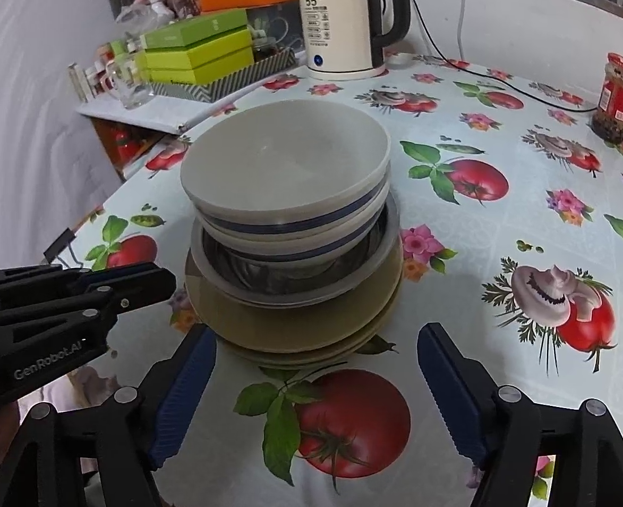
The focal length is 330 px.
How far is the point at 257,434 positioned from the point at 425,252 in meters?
0.176

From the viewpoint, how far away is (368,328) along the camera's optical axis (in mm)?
183

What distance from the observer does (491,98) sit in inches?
16.43

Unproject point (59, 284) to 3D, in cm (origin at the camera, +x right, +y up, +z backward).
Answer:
(-14.6, -1.9, -14.7)

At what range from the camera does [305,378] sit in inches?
7.58

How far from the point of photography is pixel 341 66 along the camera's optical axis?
48.2 cm

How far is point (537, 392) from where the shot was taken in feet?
0.511

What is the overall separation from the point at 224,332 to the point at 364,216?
105mm

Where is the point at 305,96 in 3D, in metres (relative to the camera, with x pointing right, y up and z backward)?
(-0.010, 0.243, -0.465)

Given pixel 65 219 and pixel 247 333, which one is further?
pixel 65 219

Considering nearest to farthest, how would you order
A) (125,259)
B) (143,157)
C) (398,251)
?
(398,251) → (125,259) → (143,157)

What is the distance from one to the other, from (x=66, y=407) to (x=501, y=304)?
1.113 feet

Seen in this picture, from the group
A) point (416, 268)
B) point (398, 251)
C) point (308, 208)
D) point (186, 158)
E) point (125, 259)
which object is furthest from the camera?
point (125, 259)

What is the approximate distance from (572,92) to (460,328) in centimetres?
62.2

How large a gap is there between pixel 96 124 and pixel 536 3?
50.49 inches

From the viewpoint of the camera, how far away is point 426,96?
1.403 feet

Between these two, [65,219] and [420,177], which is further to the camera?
[65,219]

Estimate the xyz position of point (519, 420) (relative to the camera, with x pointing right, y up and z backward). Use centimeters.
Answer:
(5.2, -4.2, -6.2)

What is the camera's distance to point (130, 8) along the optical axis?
55.5 cm

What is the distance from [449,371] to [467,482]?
0.358 feet

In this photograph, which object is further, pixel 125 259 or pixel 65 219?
pixel 65 219

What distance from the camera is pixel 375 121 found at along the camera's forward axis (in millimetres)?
169

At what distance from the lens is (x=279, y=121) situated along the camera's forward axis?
19.5 cm
